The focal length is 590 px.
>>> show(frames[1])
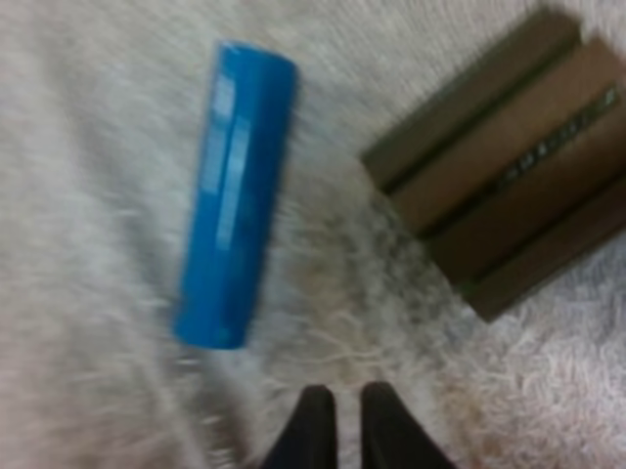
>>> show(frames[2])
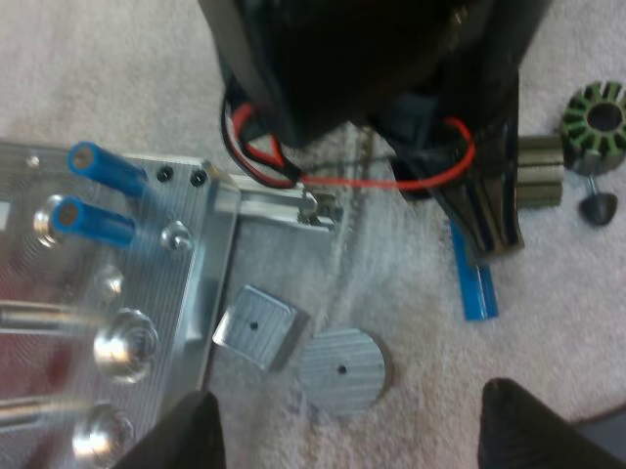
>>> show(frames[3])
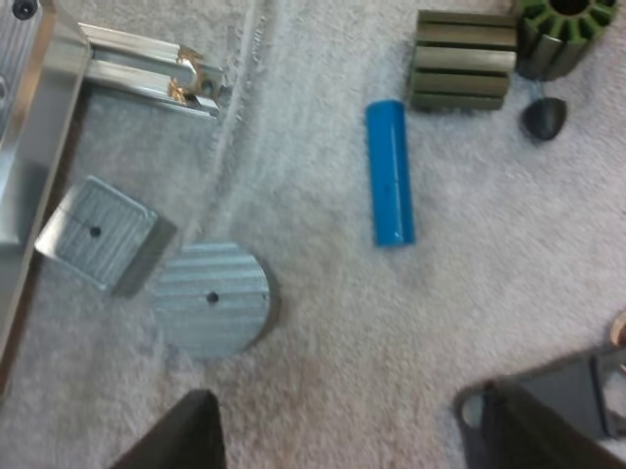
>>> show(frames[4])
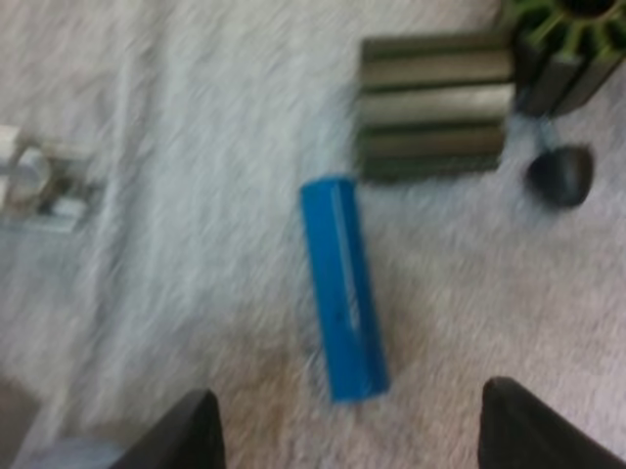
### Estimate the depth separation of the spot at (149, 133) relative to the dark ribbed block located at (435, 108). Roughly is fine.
around 43 mm

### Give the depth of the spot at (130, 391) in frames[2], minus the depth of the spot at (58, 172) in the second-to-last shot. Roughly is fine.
46 mm

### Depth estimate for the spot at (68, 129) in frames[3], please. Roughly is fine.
around 293 mm

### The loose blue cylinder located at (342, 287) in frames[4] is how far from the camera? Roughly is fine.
around 173 mm

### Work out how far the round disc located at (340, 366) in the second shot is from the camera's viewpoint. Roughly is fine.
around 332 mm

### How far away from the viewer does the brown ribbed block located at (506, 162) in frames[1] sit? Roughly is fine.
around 92 mm

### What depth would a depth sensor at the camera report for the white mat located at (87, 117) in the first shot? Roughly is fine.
around 150 mm

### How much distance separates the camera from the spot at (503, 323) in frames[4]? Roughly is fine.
around 184 mm

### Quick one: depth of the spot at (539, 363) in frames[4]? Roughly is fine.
around 181 mm

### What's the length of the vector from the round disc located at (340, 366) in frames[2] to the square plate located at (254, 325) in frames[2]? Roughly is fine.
around 57 mm

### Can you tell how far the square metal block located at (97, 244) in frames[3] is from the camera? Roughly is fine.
around 255 mm

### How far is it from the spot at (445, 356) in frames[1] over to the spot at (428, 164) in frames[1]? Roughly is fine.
around 53 mm

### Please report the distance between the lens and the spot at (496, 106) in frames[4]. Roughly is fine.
around 158 mm

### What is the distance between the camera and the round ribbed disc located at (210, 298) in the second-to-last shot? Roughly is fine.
around 248 mm

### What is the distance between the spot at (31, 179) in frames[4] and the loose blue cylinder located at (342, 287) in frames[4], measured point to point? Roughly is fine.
around 101 mm

